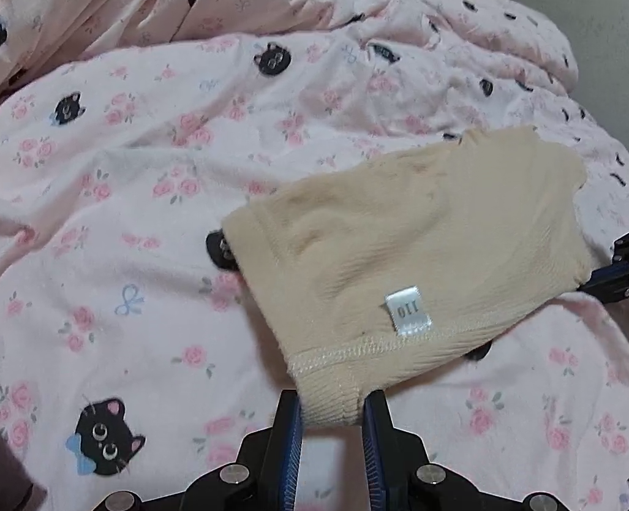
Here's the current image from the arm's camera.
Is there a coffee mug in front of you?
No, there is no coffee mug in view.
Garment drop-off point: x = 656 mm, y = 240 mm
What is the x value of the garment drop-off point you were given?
The x value of the drop-off point is 656 mm.
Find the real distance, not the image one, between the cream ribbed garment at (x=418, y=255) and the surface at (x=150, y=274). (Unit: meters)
0.132
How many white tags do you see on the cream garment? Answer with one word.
One
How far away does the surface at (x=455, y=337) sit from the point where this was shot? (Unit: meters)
0.155
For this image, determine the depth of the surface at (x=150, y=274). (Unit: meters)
0.163
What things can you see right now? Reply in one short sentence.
I can see a cream ribbed garment with a small tag, a pink bedcover printed with cats and roses, black gripper jaws, and part of a grey wall.
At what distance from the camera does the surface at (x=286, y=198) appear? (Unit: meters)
0.181
